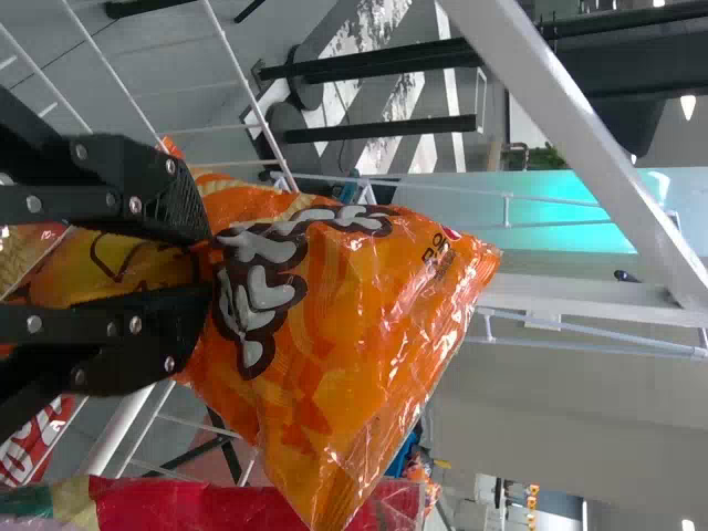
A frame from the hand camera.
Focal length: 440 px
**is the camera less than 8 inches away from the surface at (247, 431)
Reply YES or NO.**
YES

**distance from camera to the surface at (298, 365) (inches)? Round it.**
approximately 5 inches

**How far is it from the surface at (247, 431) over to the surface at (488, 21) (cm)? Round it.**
approximately 16 centimetres

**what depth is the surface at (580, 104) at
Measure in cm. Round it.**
approximately 16 centimetres

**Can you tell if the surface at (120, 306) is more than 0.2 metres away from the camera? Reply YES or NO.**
NO

